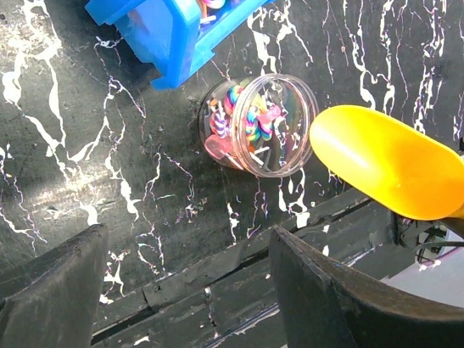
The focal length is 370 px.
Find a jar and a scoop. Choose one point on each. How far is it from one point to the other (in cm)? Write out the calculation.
Jar: pixel (258, 111), depth ≈ 28.5 cm
Scoop: pixel (390, 160), depth ≈ 28.8 cm
Offset across the image ≈ 11.2 cm
Depth offset = 28.8 - 28.5 = 0.3 cm
Distance = sqrt(offset across the image^2 + depth offset^2) = sqrt(11.2^2 + 0.3^2) = 11.2 cm
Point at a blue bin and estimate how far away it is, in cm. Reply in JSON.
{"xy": [153, 11], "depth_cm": 20.2}
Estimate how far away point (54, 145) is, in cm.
26.7
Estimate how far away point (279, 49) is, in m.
0.353
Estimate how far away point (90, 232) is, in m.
0.132
